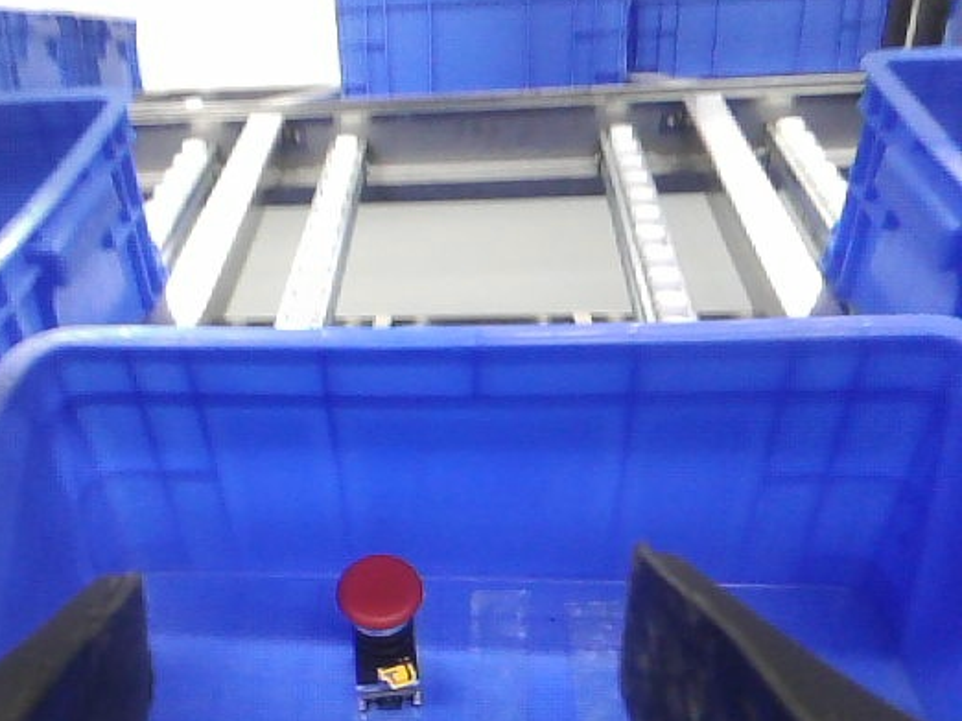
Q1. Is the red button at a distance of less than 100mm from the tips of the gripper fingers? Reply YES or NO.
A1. NO.

